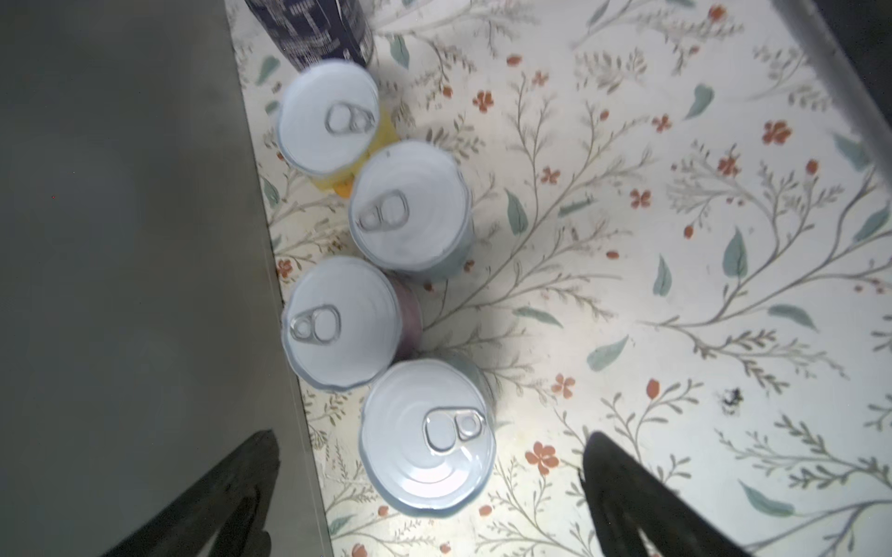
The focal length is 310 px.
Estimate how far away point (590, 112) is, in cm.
23.5
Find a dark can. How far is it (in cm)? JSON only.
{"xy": [317, 29], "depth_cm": 22.5}
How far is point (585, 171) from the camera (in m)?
0.230
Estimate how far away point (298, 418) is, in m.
0.235
